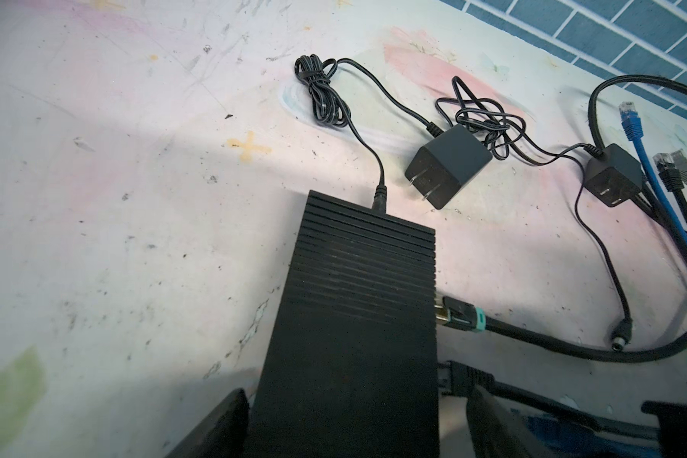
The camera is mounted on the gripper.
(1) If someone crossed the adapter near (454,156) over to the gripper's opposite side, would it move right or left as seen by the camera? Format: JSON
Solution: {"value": "left"}
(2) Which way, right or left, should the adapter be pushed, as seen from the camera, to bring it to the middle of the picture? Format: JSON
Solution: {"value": "left"}
